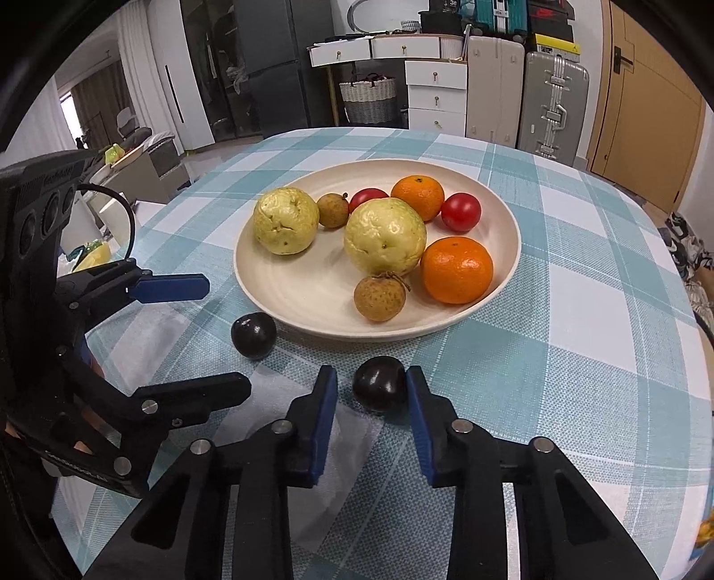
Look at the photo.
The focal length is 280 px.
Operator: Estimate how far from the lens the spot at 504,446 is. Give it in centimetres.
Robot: approximately 7.0 cm
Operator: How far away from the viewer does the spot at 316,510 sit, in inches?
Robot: approximately 3.9 in
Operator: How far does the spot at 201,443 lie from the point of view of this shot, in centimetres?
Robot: approximately 6.4 cm
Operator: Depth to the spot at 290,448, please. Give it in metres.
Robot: approximately 0.072 m
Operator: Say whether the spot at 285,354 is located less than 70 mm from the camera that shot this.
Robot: no
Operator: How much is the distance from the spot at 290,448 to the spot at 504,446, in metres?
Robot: approximately 0.065 m
